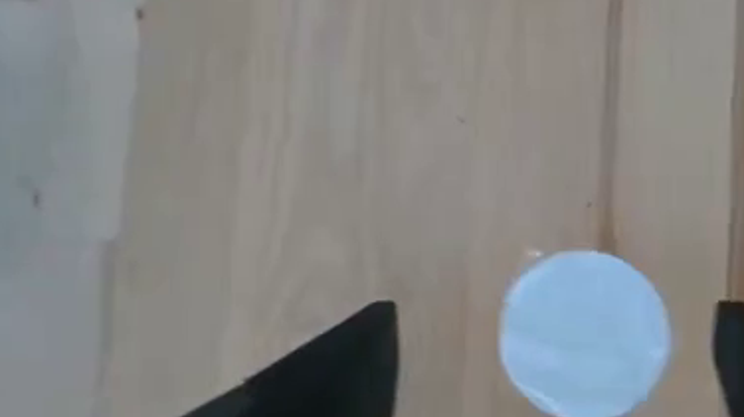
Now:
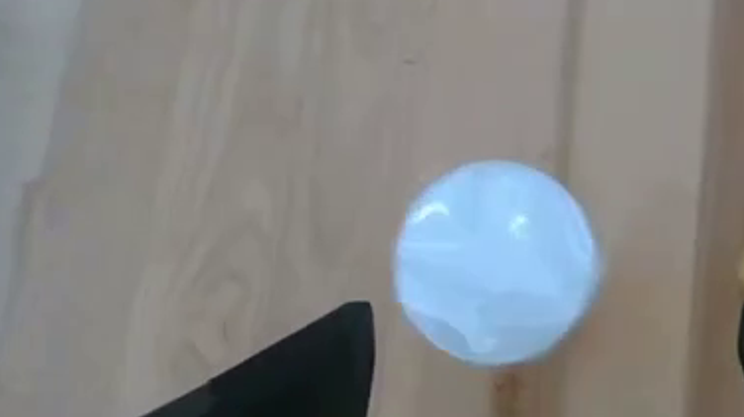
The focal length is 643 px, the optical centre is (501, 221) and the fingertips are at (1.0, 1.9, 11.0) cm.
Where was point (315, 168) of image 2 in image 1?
[379, 222]
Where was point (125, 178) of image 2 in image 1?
[200, 233]
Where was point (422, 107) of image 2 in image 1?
[473, 168]
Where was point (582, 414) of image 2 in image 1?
out of view
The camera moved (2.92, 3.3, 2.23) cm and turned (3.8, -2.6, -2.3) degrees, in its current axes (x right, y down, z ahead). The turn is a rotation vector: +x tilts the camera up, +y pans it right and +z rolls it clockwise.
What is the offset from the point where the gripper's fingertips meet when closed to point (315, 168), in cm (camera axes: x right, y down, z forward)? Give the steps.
In image 1: (379, 222)
Lens distortion: small
With the camera's turn undone = (379, 222) rotated by (-3.8, 2.6, 2.3) degrees = (408, 260)
Disparity in x = 408 − 315 = 93 px
Pixels from centre = 408 − 501 = -93 px
Depth = (focal length × move right − pixels from centre × move ahead) / disparity = (643 × 2.92 − (-93) × 2.23) / 93 = (1877.56 − (-207.39)) / 93 = 2084.95 / 93 = 22.4 cm
Right of the camera = (x − centre x) × depth / focal length = (315 − 501) × 22.4 / 643 = -6.5 cm
Down from the camera = (y − centre y) × depth / focal length = (168 − 221) × 22.4 / 643 = -1.8 cm
From the fingertips = (right, down, depth) − fingertips = (-6.5, -1.8, 22.4) − (1.0, 1.9, 11.0) = (-7.5, -3.7, 11.4) cm
Is that point where the fingertips would close? no
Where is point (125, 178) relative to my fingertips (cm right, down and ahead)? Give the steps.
In image 1: (200, 233)
Lens distortion: small
With the camera's turn undone = (200, 233) rotated by (-3.8, 2.6, 2.3) degrees = (233, 264)
Disparity in x = 233 − 125 = 108 px
Pixels from centre = 233 − 501 = -268 px
Depth = (focal length × move right − pixels from centre × move ahead) / disparity = (643 × 2.92 − (-268) × 2.23) / 108 = (1877.56 − (-597.64)) / 108 = 2475.2 / 108 = 22.9 cm
Right of the camera ≈ -13.5 cm
Down from the camera ≈ -1.5 cm
From the fingertips = (right, down, depth) − fingertips = (-13.5, -1.5, 22.9) − (1.0, 1.9, 11.0) = (-14.5, -3.4, 11.9) cm
Is that point where the fingertips would close? no
